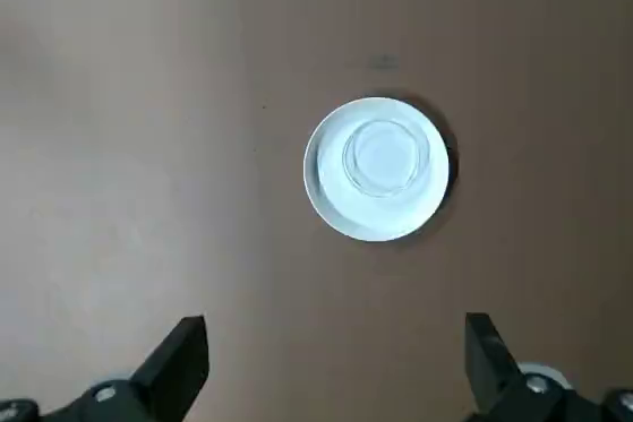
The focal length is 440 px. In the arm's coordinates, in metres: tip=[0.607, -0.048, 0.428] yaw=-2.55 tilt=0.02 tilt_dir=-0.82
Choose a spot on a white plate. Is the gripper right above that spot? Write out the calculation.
White plate: pixel (376, 156)
Spot straight below the gripper: (359, 174)
Gap right in the picture ≈ 0.023 m
Gap up in the picture ≈ 0.023 m
Picture right, in the arm's axes = (cos(yaw), sin(yaw)) = (cos(-2.55), sin(-2.55)) = (-0.830, -0.558)
Picture up, in the arm's axes = (-sin(yaw), cos(yaw)) = (0.558, -0.830)
Move = gap right × picture right + gap up × picture up = 0.023 × (-0.830, -0.558) + 0.023 × (0.558, -0.830) = (-0.006, -0.032) m
Goal = tip + move = (0.607, -0.048) + (-0.006, -0.032) = (0.601, -0.080) m
Distance to move = √((-0.006)² + (-0.032)²) = 0.033 m
Lined up (within 0.02 m)? 0.033 ≥ 0.02, so no
